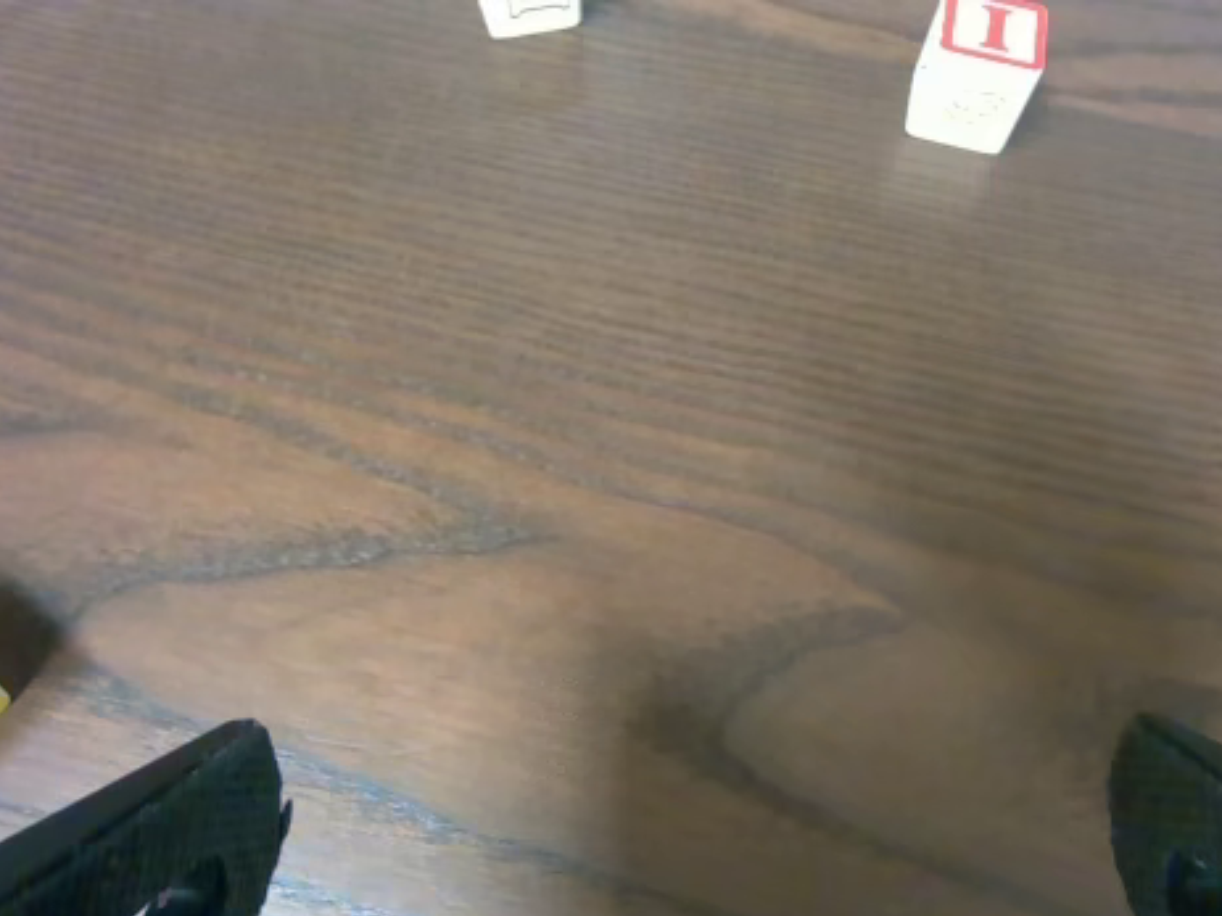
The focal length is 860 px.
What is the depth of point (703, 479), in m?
0.204
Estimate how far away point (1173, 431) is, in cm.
21.9
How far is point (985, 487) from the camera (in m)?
0.208
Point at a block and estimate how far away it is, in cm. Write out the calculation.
Pixel: (985, 48)
Opposite edges: (920, 57), (1036, 84)
Size in pixels = √((1036 - 920)² + (84 - 57)²) = 119 px
True size ≈ 3.2 cm
Depth = focal length · true size / size in pixels = 860 · 3.2 / 119 = 23.1 cm
